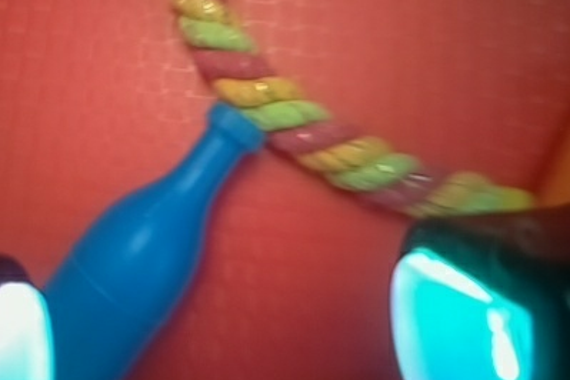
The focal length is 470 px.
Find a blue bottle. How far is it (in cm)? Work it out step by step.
Position in the image: (123, 279)
Edges: (81, 240), (173, 307)
Span in pixels = √((173 - 81)² + (307 - 240)²) = 114 px
Actual span ≈ 3.0 cm
Depth = focal length × actual span / span in pixels = 470 × 3.0 / 114 = 12.4 cm
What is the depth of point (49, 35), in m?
0.16
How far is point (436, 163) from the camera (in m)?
0.14
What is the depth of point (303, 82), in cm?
15.1
